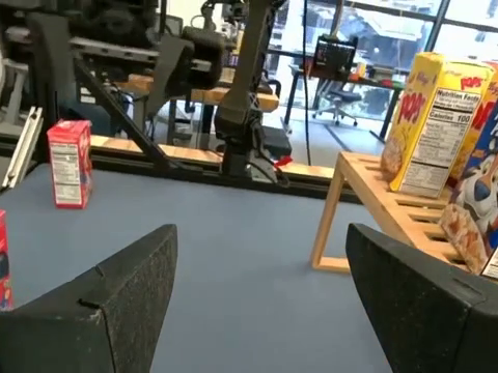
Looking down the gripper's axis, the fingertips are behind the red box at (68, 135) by 14.4 in.
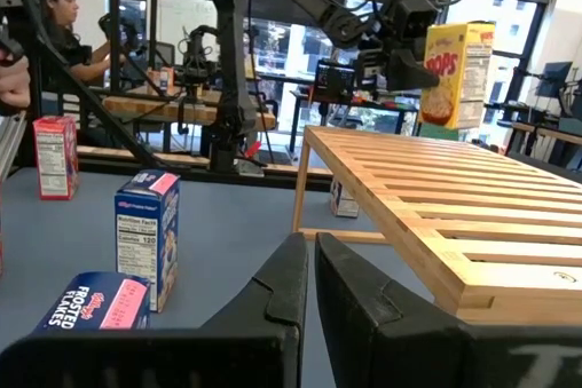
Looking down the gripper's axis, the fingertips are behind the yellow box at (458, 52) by 14.8 in.
